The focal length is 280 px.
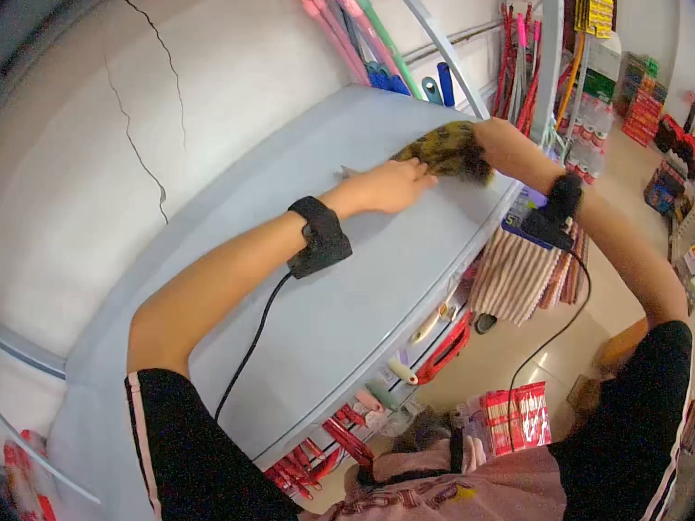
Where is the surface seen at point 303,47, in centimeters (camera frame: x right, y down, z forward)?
(-10.8, -50.9, 52.2)

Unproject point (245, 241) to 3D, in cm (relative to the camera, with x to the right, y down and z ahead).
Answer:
(-8.6, -1.5, 22.5)

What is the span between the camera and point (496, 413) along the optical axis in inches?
29.73

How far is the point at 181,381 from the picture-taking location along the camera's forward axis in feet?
0.585

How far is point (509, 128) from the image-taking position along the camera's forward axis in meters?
0.260

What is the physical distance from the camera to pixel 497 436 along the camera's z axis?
0.695m

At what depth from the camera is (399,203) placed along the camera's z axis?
0.936ft

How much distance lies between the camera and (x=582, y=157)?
52.62 inches

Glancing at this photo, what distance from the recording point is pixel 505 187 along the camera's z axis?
34.3 centimetres

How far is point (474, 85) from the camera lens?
107.0cm

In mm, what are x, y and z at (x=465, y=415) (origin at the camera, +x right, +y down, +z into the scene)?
(442, 589, 868)

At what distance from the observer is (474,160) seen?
0.348 m
